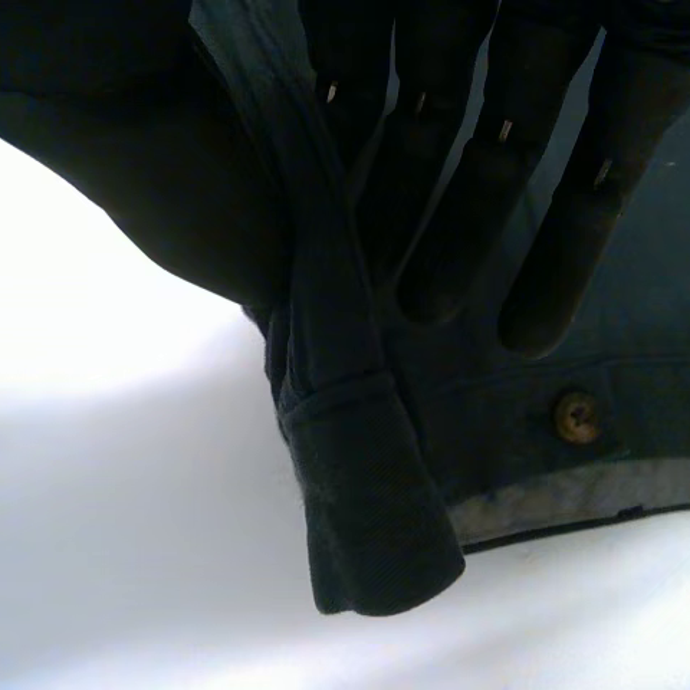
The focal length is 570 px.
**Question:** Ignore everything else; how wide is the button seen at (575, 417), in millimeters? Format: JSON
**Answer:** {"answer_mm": 16}

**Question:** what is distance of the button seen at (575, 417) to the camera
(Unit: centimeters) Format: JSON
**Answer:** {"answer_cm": 21.4}

